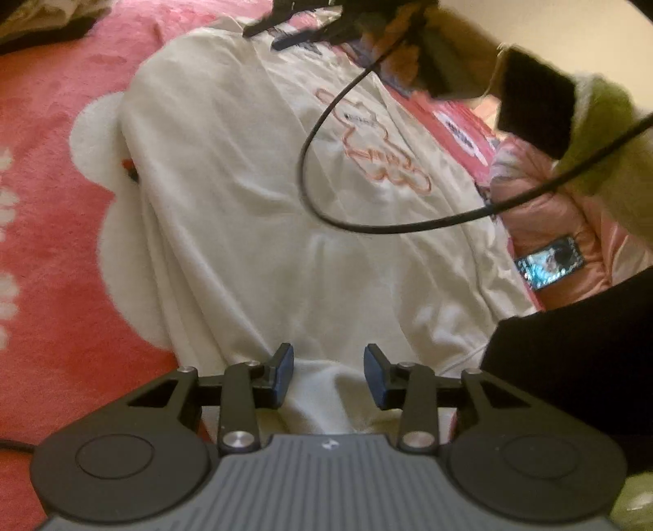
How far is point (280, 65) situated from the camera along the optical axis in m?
0.328

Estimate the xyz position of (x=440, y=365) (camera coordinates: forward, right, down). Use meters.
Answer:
(0.239, 0.095, 0.068)

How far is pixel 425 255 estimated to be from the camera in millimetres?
289

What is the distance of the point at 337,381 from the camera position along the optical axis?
6.41 inches

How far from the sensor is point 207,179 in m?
0.171

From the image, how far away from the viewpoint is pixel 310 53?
0.422 metres

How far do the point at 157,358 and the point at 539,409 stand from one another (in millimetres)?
151

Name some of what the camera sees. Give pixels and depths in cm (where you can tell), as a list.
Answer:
- pink jacket (545, 201)
- pink blanket (53, 102)
- dark sleeve (579, 360)
- black cable (322, 122)
- white sweatshirt (261, 213): 19.0 cm
- phone (548, 261): 48.5 cm

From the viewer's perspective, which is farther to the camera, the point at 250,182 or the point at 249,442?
the point at 250,182

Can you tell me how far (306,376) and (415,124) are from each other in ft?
1.643

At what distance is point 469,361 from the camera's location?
0.851 ft

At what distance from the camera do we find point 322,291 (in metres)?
0.196

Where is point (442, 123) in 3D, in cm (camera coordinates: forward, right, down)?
(76.5, 33.6, -46.8)

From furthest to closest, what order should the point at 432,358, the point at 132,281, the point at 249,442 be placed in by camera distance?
the point at 432,358, the point at 132,281, the point at 249,442

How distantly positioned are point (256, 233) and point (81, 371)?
126mm

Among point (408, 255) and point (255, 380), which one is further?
point (408, 255)

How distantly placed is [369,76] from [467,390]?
58.3 cm

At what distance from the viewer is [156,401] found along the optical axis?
0.077m
